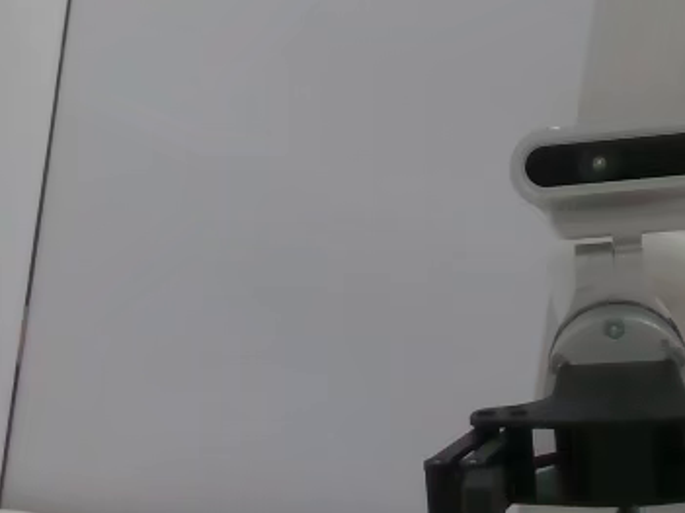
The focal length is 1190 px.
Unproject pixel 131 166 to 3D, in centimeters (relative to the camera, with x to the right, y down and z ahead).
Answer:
(-16.3, -7.0, 93.9)

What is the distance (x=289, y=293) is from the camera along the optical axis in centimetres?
93.0

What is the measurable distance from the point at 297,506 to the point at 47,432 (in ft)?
0.66

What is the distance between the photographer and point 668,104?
6.528 feet

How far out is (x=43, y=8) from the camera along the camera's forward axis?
35.60 inches

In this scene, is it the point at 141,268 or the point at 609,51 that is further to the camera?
the point at 609,51

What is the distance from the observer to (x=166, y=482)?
0.94 meters

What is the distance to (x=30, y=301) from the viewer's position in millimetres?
947

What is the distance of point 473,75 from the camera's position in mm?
915

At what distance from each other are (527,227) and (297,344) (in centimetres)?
20.0

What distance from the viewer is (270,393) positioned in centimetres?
93.3

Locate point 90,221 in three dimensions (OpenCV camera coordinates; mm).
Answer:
(-194, -28, 943)

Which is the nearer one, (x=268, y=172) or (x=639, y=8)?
(x=268, y=172)

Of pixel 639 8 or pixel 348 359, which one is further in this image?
pixel 639 8

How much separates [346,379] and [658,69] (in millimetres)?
1248

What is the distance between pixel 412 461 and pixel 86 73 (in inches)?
15.46

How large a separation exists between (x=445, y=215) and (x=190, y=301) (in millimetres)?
209

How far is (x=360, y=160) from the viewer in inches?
36.35

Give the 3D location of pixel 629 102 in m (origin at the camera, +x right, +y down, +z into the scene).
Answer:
(0.489, -0.263, 1.988)

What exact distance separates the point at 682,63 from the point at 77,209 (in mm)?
1327

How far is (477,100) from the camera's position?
0.92 metres
